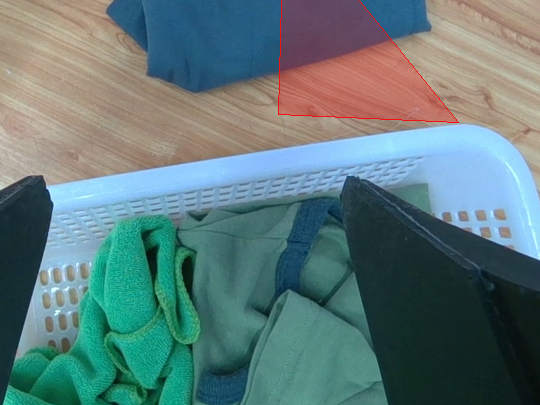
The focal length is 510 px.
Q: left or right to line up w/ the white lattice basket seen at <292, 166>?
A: Right.
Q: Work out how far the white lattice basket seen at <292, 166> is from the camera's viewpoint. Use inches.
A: 10.9 inches.
